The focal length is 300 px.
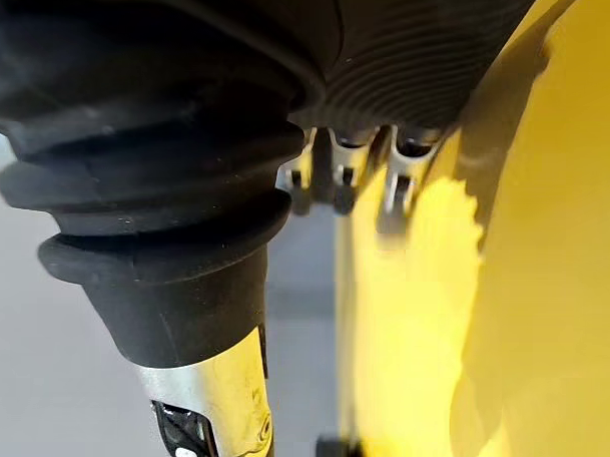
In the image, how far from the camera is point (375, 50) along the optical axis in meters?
0.07

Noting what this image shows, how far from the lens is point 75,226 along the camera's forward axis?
0.06 m

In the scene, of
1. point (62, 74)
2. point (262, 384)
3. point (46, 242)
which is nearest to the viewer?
point (62, 74)

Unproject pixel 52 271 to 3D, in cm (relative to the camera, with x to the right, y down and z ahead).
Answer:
(-5.1, 0.9, 6.0)

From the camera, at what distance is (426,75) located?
0.248 ft

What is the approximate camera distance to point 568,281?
0.257ft

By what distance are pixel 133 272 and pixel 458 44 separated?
3.18 inches

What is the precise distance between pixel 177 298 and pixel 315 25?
0.188 ft

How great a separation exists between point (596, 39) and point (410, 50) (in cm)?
5.0

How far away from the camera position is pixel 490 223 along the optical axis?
0.10 m

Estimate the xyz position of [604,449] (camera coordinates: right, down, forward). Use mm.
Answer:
(70, 52, 67)

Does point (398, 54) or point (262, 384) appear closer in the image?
point (398, 54)

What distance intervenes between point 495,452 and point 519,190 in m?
0.08

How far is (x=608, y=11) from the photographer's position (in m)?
0.07

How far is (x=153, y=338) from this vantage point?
6.7 cm

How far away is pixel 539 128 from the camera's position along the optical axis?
88 mm

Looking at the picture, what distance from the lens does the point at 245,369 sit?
8.2cm

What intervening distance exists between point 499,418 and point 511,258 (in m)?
0.05

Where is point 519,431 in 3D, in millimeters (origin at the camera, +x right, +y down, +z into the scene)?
(64, 60, 87)

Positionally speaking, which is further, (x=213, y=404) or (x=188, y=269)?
(x=213, y=404)

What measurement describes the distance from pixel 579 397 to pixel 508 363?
0.02 meters

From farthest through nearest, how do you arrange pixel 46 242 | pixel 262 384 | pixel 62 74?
1. pixel 262 384
2. pixel 46 242
3. pixel 62 74
